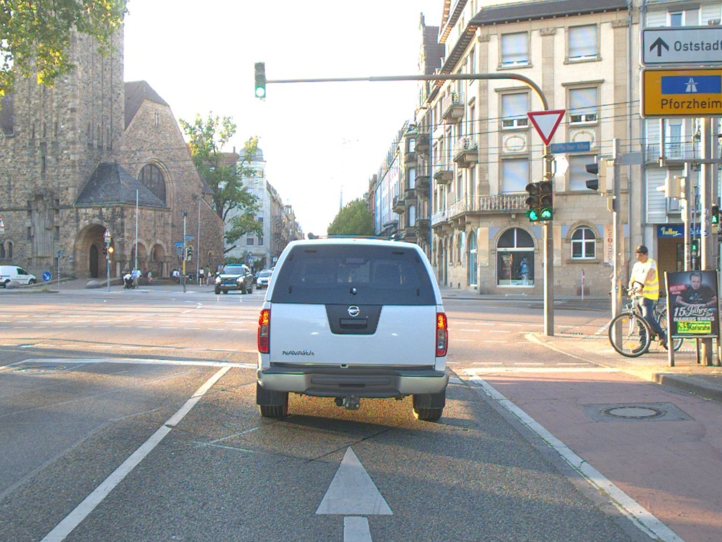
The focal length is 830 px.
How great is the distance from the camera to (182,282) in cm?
7756

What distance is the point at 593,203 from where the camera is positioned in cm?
4708

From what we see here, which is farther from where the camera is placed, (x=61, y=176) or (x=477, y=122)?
(x=61, y=176)

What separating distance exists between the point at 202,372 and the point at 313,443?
463 centimetres

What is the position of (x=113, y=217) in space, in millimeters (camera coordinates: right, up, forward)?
(-21626, 4484, 72905)

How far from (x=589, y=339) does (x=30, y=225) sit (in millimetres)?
69434

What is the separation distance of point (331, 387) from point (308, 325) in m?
0.56

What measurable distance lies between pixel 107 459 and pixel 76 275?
71.9 metres

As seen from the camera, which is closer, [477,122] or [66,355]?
[66,355]

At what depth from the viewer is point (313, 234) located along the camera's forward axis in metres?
8.91

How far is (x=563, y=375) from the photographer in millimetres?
11449

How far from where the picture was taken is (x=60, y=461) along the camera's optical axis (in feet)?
21.5

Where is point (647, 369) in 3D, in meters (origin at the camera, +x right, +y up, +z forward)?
(3.79, -1.25, 11.00)

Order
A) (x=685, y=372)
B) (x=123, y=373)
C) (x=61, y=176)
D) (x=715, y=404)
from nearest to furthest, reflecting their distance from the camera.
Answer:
1. (x=715, y=404)
2. (x=685, y=372)
3. (x=123, y=373)
4. (x=61, y=176)

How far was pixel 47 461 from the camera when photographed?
6537 mm

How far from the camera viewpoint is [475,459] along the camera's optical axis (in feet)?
22.1

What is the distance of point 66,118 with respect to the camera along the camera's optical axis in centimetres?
7488

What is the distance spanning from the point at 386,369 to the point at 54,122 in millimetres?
74981

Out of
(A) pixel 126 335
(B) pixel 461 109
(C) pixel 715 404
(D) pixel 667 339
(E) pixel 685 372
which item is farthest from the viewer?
(B) pixel 461 109

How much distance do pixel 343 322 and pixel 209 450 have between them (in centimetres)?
155

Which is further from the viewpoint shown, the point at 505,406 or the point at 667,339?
the point at 667,339

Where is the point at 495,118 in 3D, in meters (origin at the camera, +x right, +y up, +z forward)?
(7.97, 8.59, 49.29)

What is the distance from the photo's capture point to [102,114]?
78043 millimetres
